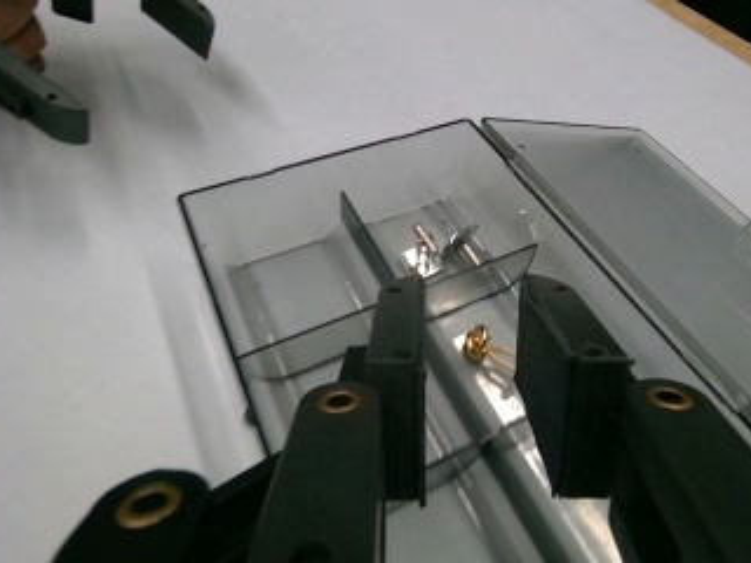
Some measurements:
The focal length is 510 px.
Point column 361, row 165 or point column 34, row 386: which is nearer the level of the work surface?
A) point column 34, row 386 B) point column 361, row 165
A) point column 34, row 386
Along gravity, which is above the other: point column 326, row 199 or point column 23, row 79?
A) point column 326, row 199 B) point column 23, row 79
B) point column 23, row 79
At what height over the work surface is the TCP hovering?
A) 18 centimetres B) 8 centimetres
B) 8 centimetres
